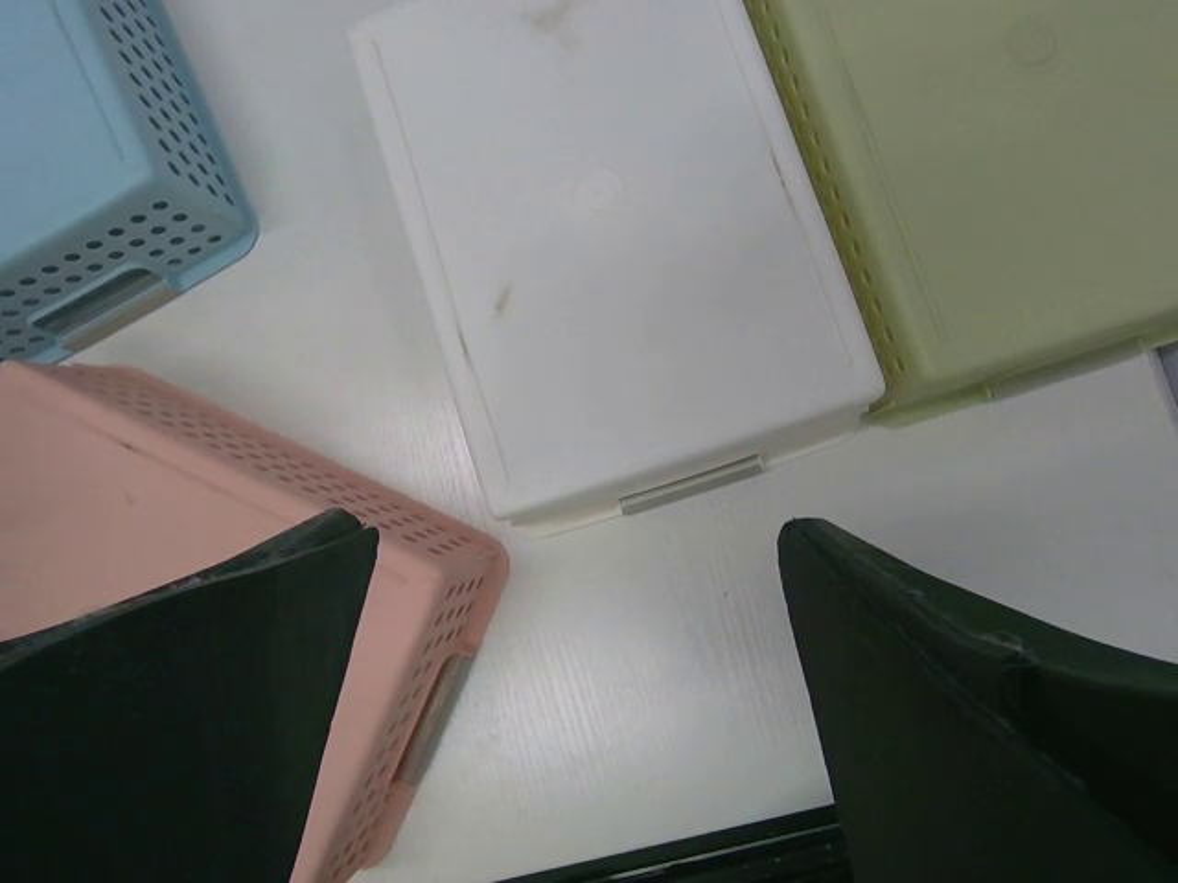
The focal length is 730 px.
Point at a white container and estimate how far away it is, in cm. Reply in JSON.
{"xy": [648, 321], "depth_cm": 33.6}
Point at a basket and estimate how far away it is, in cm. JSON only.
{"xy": [120, 464], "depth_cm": 36.0}
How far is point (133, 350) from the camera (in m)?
0.454
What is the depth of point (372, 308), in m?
0.440
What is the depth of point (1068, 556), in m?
0.387
